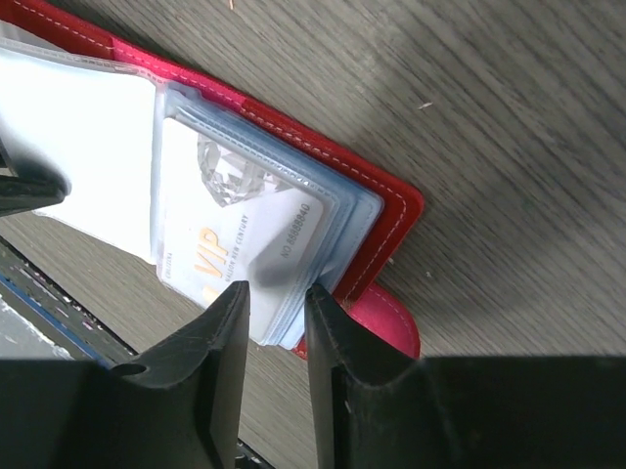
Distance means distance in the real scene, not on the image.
distance the spot at pixel [182, 90] to the spot at pixel [277, 41] = 33 mm.
the spot at pixel [186, 205] depth from viewpoint = 141 mm.
lens-to-spot at pixel [230, 202] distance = 131 mm.
farther one between the spot at pixel [34, 395] and the spot at pixel [488, 302] = The spot at pixel [488, 302].
measured depth of the spot at pixel [114, 143] = 140 mm.
